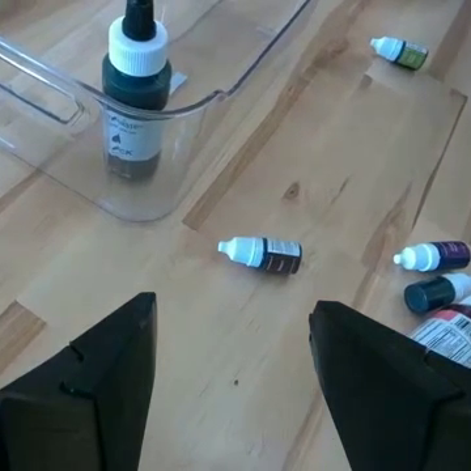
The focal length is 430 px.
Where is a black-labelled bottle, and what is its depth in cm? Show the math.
Position in the image: (272, 255)
Edges: (218, 248), (301, 260)
Apparent span = √((301 - 218)² + (260 - 248)²) = 84 px
Physical span ≈ 4.9 cm
Depth = focal length × physical span / apparent span = 430 × 4.9 / 84 = 25.1 cm
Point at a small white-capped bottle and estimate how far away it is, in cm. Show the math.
Position in the image: (395, 50)
Edges: (372, 40), (424, 61)
Apparent span = √((424 - 372)² + (61 - 40)²) = 56 px
Physical span ≈ 4.9 cm
Depth = focal length × physical span / apparent span = 430 × 4.9 / 56 = 37.6 cm
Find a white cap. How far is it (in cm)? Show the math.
Position in the image: (136, 56)
Edges: (109, 45), (166, 49)
Apparent span = √((166 - 109)² + (49 - 45)²) = 57 px
Physical span ≈ 2.6 cm
Depth = focal length × physical span / apparent span = 430 × 2.6 / 57 = 19.6 cm
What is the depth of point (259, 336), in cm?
24.1
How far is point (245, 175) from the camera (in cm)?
29.2
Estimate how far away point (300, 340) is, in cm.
24.4
